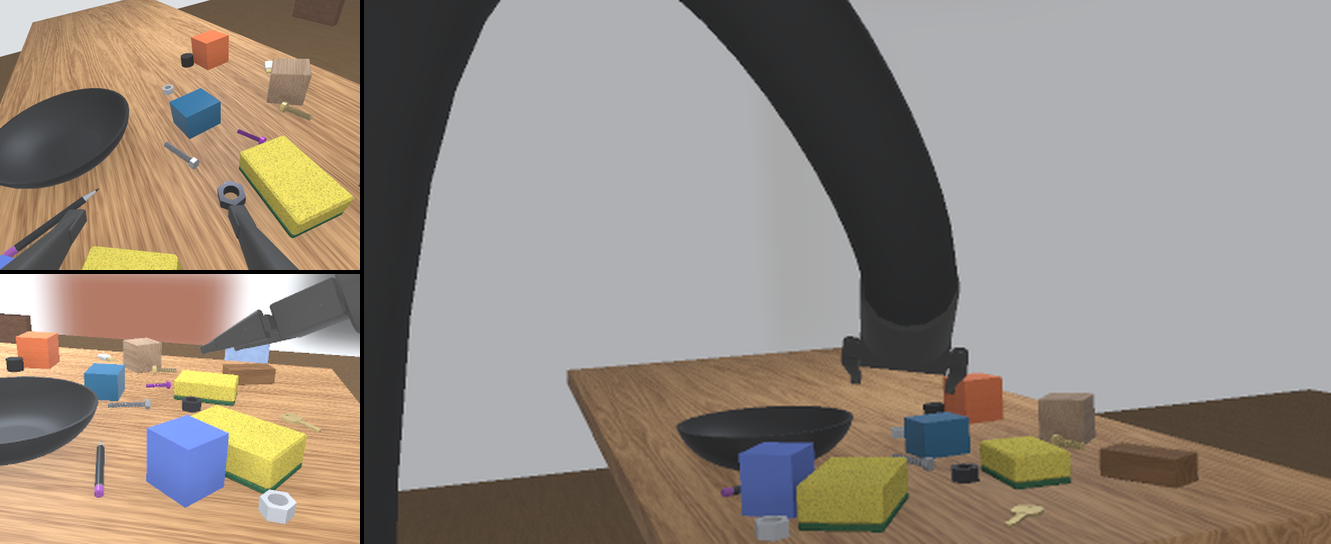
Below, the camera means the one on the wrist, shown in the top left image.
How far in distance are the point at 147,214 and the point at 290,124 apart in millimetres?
222

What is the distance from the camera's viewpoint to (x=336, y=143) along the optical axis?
25.9cm

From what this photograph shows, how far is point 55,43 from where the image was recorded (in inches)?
29.07

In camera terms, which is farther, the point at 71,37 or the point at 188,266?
the point at 71,37

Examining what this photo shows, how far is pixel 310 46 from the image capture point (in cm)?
236.6

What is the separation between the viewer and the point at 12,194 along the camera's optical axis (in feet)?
0.893

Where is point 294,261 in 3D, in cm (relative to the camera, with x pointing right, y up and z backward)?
(9.6, -10.5, -17.7)

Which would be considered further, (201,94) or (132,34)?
(132,34)

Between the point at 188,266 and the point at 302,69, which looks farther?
the point at 302,69

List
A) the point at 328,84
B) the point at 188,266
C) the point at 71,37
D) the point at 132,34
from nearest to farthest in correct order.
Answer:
1. the point at 188,266
2. the point at 328,84
3. the point at 132,34
4. the point at 71,37

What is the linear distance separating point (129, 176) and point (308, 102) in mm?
284

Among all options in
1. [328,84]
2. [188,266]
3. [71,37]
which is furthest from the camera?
[71,37]

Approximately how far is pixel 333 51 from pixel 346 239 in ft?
8.762

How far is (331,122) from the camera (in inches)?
11.24

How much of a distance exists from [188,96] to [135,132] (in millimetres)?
98

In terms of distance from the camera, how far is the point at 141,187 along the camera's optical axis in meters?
0.252

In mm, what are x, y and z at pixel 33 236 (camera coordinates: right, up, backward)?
(-151, -104, -218)

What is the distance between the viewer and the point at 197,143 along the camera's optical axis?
29.2cm

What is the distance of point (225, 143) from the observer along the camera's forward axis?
0.933ft

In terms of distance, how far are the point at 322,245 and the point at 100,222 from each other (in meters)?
0.212

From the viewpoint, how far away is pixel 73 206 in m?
0.237

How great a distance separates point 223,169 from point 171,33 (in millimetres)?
524

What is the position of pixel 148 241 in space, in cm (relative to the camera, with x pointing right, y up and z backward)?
(-3.0, -10.3, -20.5)
